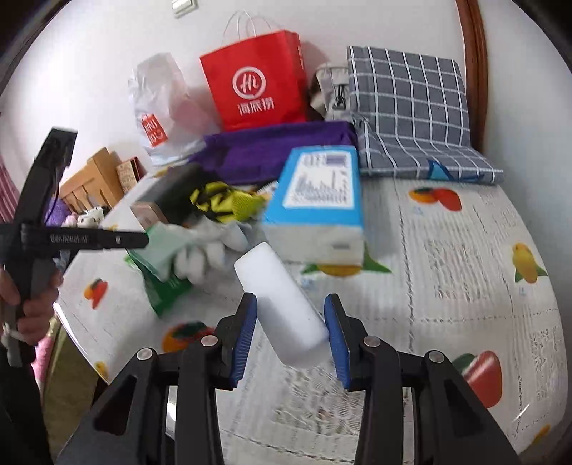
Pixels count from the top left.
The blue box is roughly 86 mm across.
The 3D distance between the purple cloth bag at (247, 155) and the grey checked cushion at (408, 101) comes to 362 mm.
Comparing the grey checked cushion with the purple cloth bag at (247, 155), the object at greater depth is the purple cloth bag.
